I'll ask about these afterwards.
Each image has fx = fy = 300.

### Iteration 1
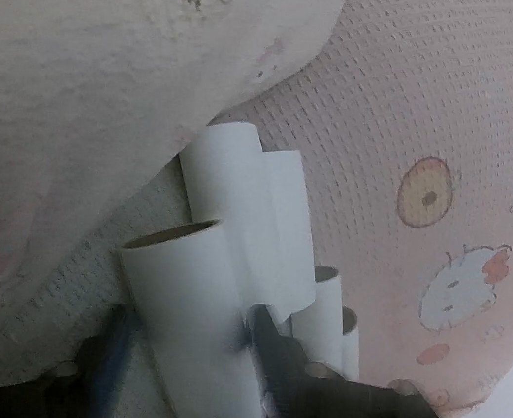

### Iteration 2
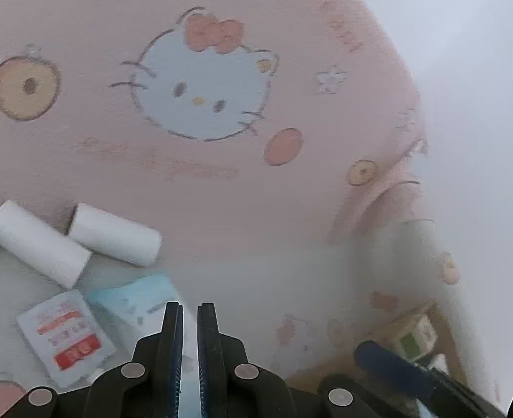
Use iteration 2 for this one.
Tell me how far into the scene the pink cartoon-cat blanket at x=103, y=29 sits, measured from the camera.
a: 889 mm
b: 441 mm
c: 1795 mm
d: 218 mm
d

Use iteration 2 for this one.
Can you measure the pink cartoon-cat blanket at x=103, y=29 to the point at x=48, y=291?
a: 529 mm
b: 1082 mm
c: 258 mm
c

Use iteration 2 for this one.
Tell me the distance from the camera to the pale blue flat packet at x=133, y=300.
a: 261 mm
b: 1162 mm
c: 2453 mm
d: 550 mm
a

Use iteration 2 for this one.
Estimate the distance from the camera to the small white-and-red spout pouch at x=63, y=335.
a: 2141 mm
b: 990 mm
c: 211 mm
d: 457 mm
c

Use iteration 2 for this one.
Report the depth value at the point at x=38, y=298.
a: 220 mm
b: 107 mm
a

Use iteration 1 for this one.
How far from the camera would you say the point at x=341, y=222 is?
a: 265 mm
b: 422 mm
a

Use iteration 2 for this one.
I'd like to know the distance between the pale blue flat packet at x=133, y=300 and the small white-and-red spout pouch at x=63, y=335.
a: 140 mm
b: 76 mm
b

